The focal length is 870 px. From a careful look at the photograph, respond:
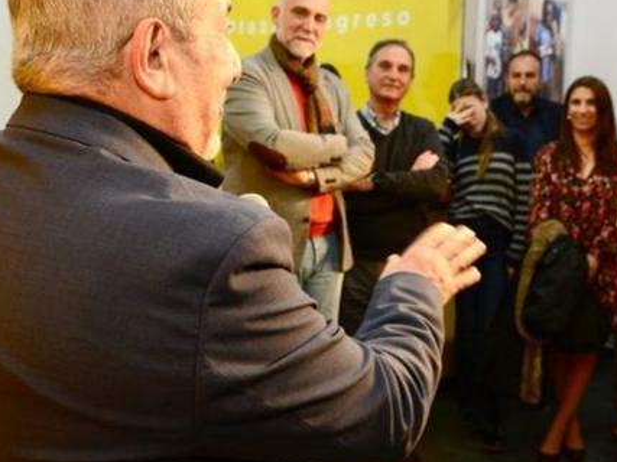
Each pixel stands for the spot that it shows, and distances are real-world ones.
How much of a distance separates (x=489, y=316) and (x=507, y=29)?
5.73 ft

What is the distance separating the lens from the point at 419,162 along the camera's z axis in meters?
3.43

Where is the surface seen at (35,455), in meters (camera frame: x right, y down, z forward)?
(-0.26, 0.22, 0.88)

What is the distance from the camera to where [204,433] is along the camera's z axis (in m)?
0.86

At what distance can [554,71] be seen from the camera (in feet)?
16.9

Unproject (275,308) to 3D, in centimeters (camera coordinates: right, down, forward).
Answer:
(-3, 8, 87)

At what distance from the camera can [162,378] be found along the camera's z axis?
2.74ft

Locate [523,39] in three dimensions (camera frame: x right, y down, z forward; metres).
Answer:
(1.21, -1.08, 4.84)

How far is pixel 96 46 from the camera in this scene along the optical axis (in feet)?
3.06

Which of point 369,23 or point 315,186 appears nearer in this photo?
point 315,186

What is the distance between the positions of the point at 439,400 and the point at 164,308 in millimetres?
3730

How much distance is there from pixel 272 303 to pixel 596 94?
9.28 ft

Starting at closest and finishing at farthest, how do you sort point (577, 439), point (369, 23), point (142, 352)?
point (142, 352)
point (577, 439)
point (369, 23)

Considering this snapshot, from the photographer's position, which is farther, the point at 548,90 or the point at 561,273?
the point at 548,90

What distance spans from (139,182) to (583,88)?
9.36 ft

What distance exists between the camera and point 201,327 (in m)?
0.83

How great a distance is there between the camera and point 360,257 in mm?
3482

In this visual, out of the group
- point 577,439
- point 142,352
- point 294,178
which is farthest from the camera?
point 577,439

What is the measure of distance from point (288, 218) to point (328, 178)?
0.64ft

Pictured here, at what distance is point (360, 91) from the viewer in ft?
15.3

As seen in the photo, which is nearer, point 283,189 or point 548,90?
point 283,189

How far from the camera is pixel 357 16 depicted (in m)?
4.65

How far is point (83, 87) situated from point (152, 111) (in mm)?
74
